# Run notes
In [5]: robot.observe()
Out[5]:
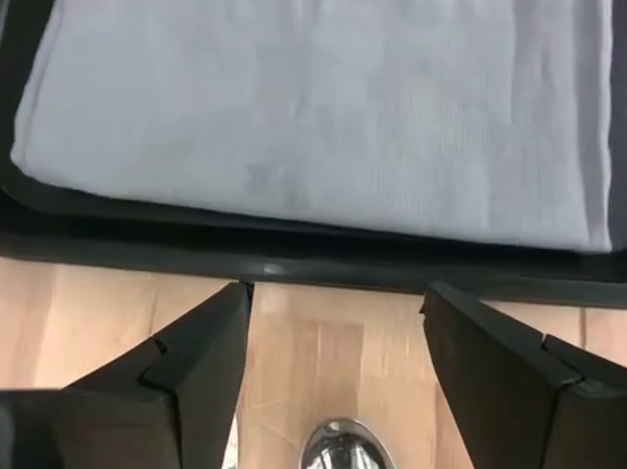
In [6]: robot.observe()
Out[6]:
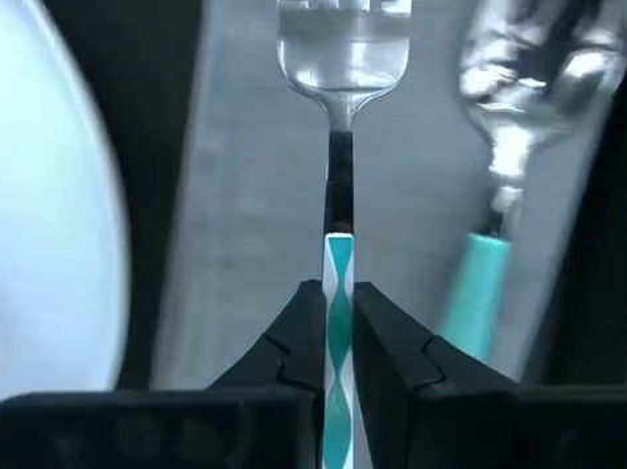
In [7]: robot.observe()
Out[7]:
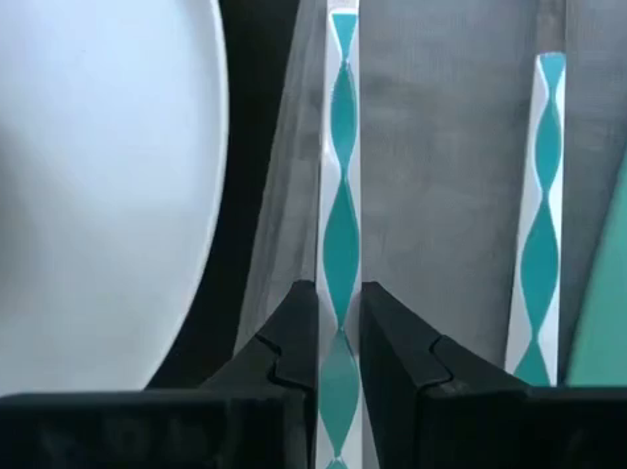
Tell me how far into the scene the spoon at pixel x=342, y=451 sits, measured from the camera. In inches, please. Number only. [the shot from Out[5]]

5.9

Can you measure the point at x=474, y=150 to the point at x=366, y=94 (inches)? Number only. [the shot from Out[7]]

1.3

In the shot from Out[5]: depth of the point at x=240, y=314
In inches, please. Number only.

3.7

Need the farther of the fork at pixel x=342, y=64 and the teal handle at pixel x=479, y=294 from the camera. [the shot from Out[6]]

teal handle

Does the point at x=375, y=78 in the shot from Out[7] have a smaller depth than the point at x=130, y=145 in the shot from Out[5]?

yes

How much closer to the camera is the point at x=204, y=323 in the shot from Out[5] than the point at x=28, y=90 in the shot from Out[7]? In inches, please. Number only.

2.5

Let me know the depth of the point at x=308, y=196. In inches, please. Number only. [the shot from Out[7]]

4.9

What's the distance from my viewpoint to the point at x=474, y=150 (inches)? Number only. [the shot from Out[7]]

4.6

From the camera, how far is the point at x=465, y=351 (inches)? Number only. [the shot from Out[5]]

3.3

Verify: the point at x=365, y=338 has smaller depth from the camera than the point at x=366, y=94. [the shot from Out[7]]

yes

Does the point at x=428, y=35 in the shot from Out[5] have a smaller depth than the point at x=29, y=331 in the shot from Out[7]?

no

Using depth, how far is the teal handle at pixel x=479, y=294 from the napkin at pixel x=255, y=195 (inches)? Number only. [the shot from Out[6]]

3.0

